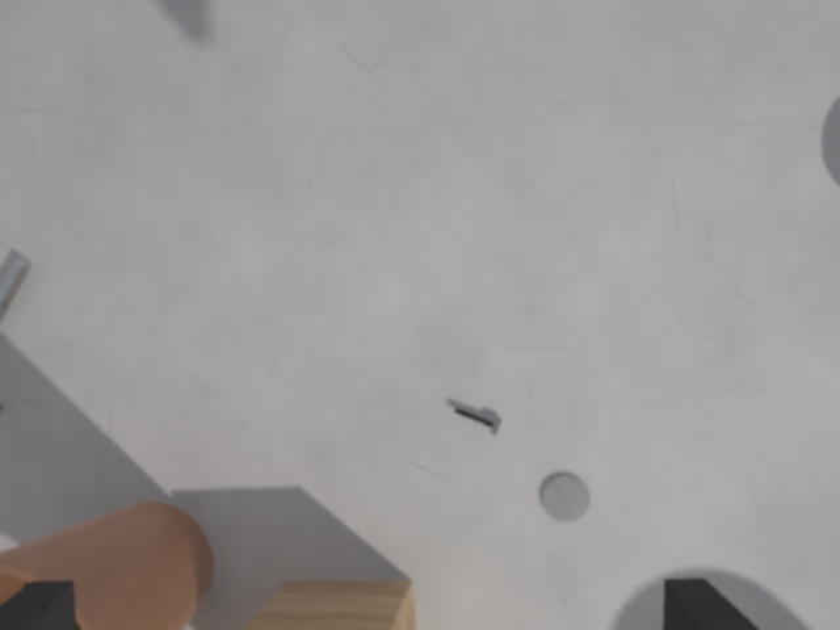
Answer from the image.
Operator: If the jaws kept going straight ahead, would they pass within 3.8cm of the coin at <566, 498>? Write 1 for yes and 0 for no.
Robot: 0
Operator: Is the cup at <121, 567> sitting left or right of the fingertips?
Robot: Left
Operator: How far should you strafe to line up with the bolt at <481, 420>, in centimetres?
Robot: Right: 3.3cm
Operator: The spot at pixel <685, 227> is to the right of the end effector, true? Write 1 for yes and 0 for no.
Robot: 1
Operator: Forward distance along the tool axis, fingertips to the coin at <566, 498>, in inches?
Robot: 7.5in
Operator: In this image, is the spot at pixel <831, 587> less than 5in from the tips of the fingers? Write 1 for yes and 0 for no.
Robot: 0
